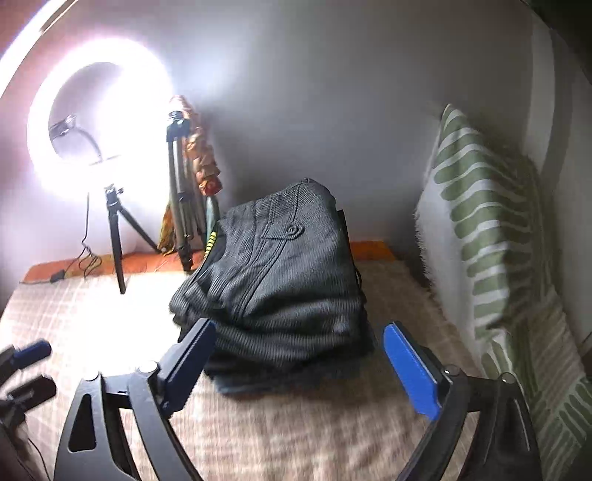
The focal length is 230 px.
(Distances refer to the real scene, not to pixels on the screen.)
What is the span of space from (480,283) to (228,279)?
1.491 ft

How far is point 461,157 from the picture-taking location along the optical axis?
358 mm

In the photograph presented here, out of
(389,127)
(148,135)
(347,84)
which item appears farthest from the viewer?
(389,127)

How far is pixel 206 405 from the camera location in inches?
9.29

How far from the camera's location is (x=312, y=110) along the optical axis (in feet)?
1.187

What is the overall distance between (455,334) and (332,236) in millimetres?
329

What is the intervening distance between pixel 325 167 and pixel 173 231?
34.5cm

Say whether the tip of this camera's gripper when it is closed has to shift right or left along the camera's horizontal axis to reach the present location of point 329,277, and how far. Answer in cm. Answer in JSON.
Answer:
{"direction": "right", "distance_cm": 3.2}

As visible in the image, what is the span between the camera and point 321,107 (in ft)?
1.180

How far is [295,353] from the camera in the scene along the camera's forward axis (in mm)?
223

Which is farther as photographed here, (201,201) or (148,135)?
(201,201)

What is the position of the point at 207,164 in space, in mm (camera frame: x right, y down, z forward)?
(-149, -150, 337)

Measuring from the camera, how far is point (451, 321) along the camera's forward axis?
1.246ft

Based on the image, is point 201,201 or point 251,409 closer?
point 251,409

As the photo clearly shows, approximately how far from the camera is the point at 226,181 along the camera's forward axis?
417 mm

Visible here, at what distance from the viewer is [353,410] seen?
0.819ft

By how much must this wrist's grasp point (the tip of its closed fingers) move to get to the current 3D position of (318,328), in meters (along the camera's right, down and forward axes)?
(0.020, 0.038, 0.098)

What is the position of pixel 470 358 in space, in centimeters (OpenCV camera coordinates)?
(32.5, 19.4, 30.8)

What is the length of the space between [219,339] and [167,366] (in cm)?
17.7

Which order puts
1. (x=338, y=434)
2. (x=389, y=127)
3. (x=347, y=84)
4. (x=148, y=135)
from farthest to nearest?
(x=389, y=127) > (x=347, y=84) > (x=148, y=135) > (x=338, y=434)

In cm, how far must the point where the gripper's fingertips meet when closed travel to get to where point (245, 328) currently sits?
12.7

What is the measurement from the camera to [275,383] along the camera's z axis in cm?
26.2

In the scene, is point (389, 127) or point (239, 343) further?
point (389, 127)

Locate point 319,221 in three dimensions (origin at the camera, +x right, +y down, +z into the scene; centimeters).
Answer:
(2.8, -4.3, 29.6)

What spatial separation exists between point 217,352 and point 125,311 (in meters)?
0.241

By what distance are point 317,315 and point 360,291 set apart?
0.060 meters

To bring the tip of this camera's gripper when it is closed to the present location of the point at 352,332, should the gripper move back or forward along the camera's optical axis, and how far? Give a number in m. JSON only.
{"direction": "forward", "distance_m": 0.090}
